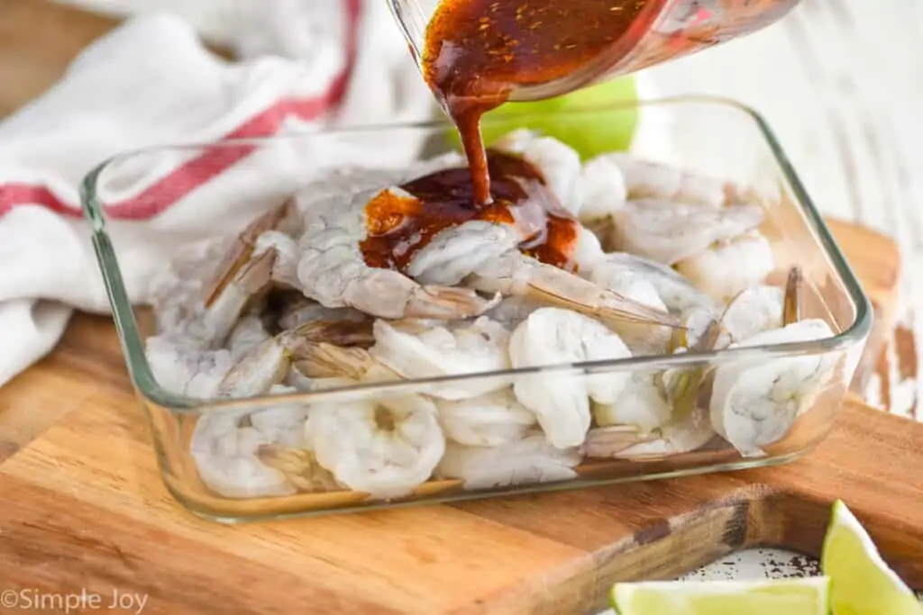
Input: From where the camera is, is the green lime at pixel (569, 122) the more distant one compared to the raw shrimp at pixel (566, 293)?
Output: yes
Input: How far back from the lens is the glass baking dish? Tell me briefly.
Output: I'd estimate 0.503 meters.
Input: Report the depth value at the surface at (95, 321). Tell me briefly.
Output: I'd say 0.583 meters.
